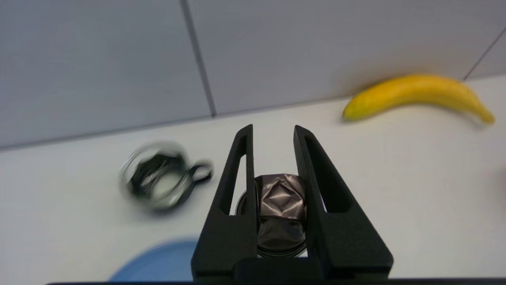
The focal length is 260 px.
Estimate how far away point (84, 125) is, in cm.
37.3
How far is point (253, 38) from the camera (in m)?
0.302
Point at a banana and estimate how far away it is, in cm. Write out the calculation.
Location: (417, 88)
Endpoints: (355, 96), (478, 99)
Span in pixels = sqrt((478 - 355)**2 + (99 - 96)**2) = 123 px
Actual span ~ 16.9 cm
Distance from the camera = focal length * actual span / span in pixels = 260 * 16.9 / 123 = 35.7 cm
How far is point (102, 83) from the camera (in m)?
0.320
